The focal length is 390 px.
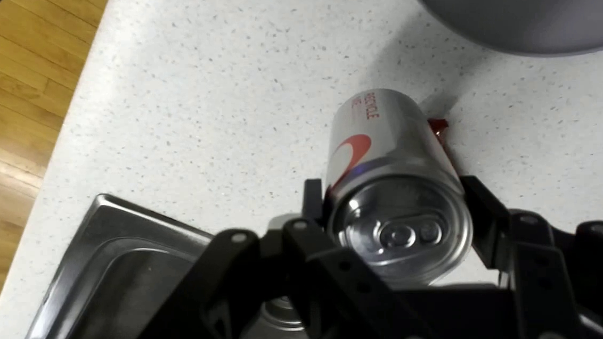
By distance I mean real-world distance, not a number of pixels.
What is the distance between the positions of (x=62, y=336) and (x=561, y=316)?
53.9 centimetres

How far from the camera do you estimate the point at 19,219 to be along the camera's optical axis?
63.02 inches

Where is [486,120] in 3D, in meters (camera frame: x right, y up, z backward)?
(0.143, 0.038, -0.293)

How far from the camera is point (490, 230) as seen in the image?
0.440 ft

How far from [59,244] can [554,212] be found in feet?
1.523

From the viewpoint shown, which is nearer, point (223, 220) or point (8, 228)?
point (223, 220)

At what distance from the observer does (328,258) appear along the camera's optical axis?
9.6 centimetres

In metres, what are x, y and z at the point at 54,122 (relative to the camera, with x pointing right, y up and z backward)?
(-0.820, 0.158, -1.328)

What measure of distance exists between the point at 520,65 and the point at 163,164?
0.283 metres

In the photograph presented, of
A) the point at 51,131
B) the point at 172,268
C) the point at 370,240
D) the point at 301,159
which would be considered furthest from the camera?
the point at 51,131

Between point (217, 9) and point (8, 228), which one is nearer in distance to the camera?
point (217, 9)

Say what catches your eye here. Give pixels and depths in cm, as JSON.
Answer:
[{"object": "silver can", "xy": [388, 130], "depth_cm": 16.5}, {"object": "plate", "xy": [534, 13], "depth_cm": 23.7}, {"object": "counter", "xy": [214, 103], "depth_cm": 29.1}, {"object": "sink", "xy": [135, 221], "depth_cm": 36.3}]

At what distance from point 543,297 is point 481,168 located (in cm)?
26.2

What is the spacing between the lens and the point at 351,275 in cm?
8.9

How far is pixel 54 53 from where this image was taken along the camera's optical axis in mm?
1182

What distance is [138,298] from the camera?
1.853ft

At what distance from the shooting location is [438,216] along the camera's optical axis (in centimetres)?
13.9

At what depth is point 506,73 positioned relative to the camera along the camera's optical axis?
0.270 meters
